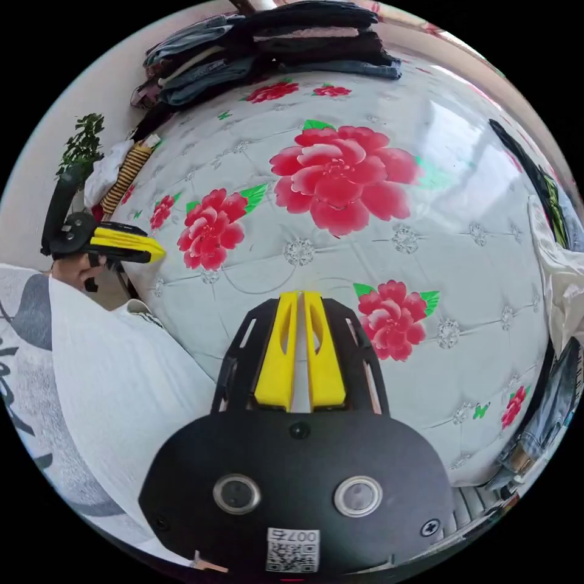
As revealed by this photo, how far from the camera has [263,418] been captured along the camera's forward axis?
47 mm
